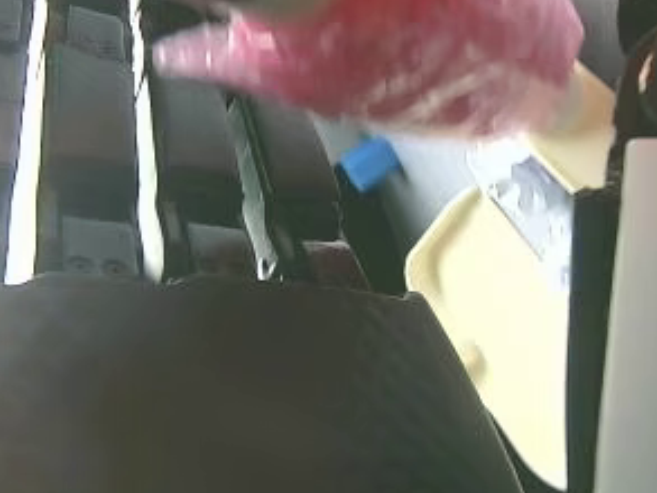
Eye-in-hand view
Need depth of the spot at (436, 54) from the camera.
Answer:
around 11.7 centimeters
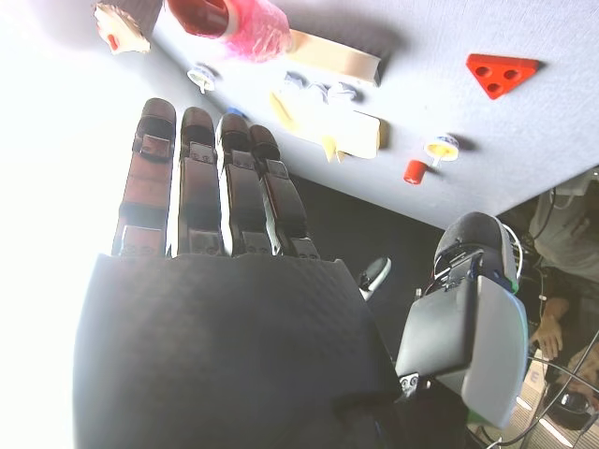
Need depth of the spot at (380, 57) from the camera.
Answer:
around 29.2 centimeters
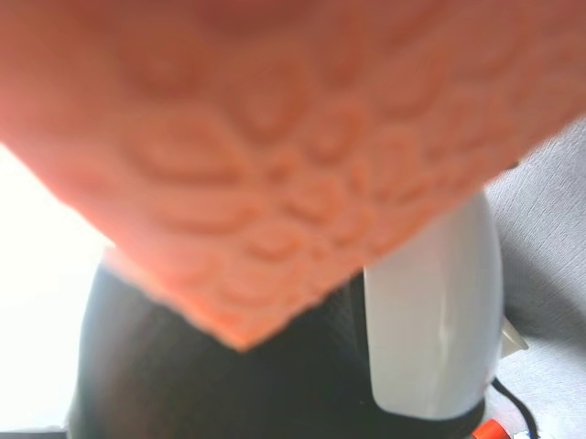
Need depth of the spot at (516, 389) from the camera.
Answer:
around 22.4 centimeters
